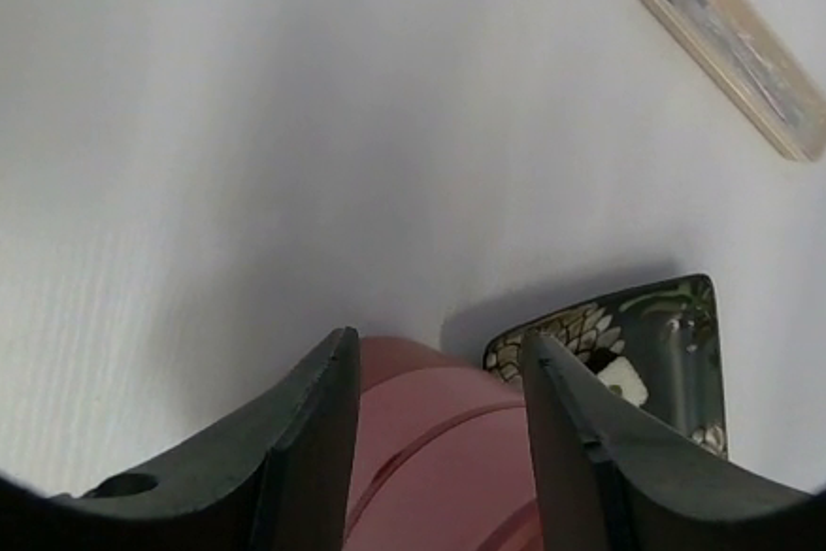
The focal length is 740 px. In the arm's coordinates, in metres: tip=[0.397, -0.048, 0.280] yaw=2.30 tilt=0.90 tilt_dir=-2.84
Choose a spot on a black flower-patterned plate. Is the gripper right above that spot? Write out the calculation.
Black flower-patterned plate: pixel (647, 338)
Where the gripper would land: (216, 258)
Gap right in the image ~ 0.280 m
Gap up in the image ~ -0.061 m
Image right, in the arm's axes = (cos(yaw), sin(yaw)) = (cos(2.30), sin(2.30)) = (-0.666, 0.746)
Image up, in the arm's axes = (-sin(yaw), cos(yaw)) = (-0.746, -0.666)
Move = gap right * image right + gap up * image up = 0.280 * (-0.666, 0.746) + (-0.061) * (-0.746, -0.666) = (-0.141, 0.250) m
New position = tip + move = (0.397, -0.048) + (-0.141, 0.250) = (0.256, 0.202) m
Length of the move = sqrt((-0.141)**2 + 0.250**2) = 0.287 m
Lined up (within 0.02 m)? 0.287 >= 0.02, so no
